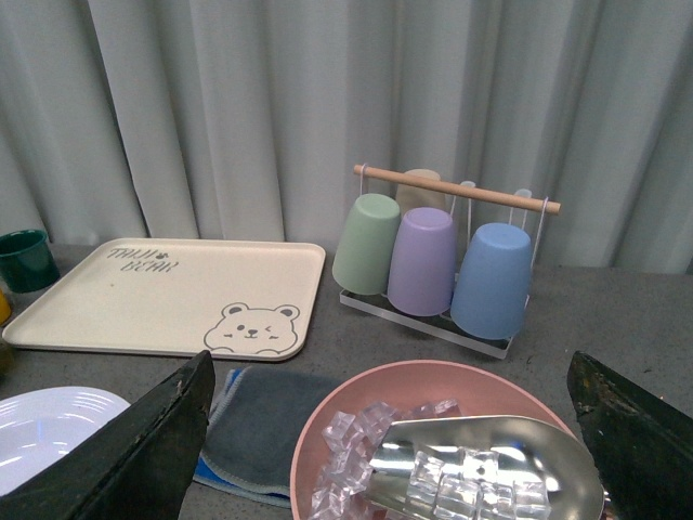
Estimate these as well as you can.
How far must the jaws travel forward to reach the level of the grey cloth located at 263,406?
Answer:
roughly 22.2 cm
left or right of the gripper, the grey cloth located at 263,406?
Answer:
left
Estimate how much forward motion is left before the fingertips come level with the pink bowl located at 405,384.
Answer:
roughly 18.6 cm
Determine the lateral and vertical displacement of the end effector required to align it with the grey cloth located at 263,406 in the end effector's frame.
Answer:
9.1 cm left; 26.4 cm down
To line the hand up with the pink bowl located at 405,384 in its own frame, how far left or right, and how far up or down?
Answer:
4.0 cm right; 19.6 cm down
